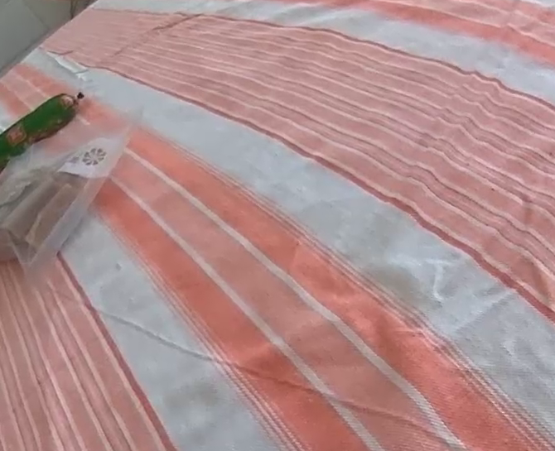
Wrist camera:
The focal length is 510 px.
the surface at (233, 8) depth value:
37 centimeters
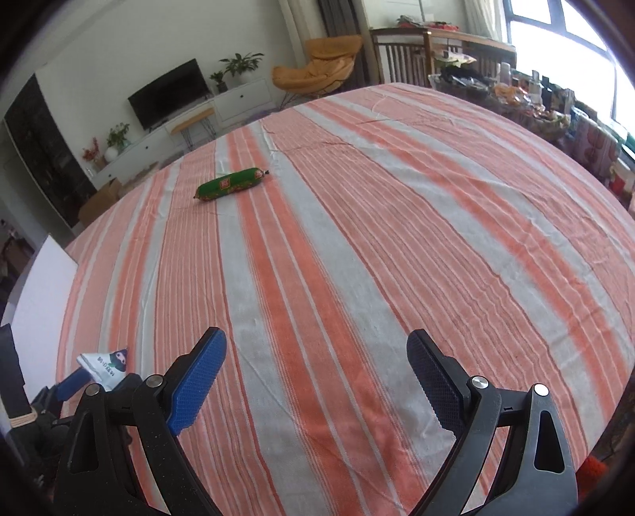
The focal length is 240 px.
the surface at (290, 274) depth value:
19 centimeters
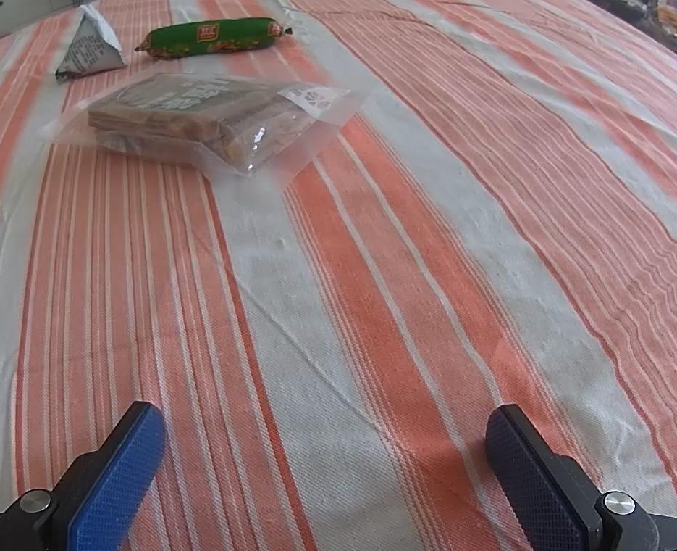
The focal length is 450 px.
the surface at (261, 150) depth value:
18 centimeters
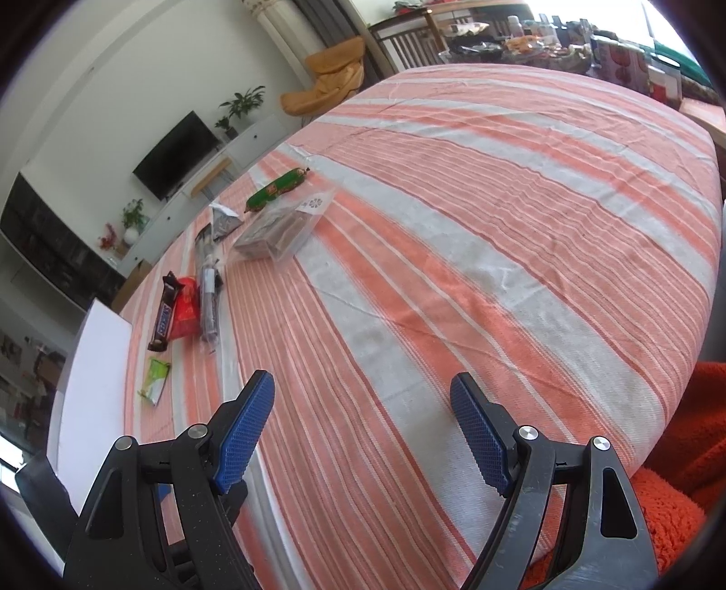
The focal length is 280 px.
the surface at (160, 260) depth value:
55 centimeters
